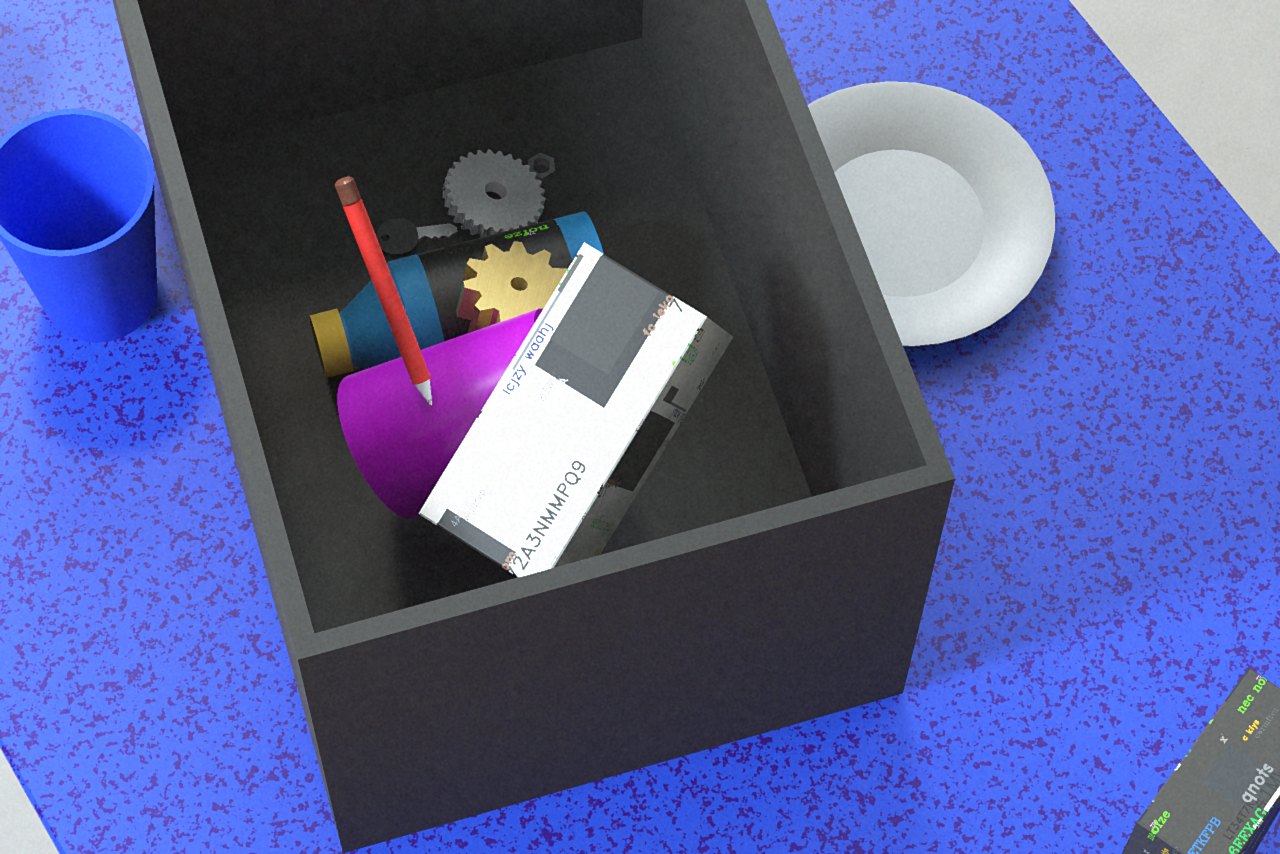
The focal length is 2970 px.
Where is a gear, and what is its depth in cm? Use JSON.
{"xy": [506, 285], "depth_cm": 132.9}
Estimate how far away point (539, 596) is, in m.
1.121
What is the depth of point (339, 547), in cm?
136.4
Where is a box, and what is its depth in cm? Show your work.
Position in the image: (576, 419)
Opposite edges: (493, 560), (659, 288)
Size in pixels = sqrt((659 - 493)^2 + (560 - 288)^2) = 319 px
Real size ≈ 12.9 cm
Distance = focal length * real size / size in pixels = 2970 * 12.9 / 319 = 120.1 cm
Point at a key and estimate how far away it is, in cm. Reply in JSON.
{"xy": [409, 236], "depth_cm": 143.6}
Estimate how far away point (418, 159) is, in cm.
146.0
